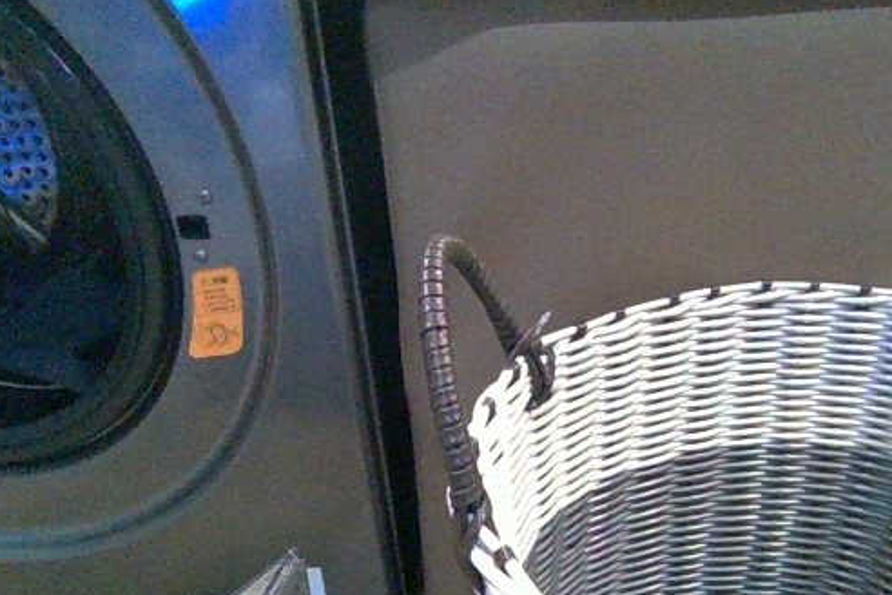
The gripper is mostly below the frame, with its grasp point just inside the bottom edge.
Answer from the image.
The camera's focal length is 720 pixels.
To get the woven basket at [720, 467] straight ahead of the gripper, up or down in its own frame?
down
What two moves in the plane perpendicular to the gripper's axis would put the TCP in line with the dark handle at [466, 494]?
left: 2.9 centimetres, down: 7.5 centimetres
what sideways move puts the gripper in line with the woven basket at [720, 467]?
right: 10.3 centimetres
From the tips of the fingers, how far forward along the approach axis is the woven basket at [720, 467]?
about 27.4 centimetres
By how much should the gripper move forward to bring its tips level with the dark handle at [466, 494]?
about 11.7 centimetres
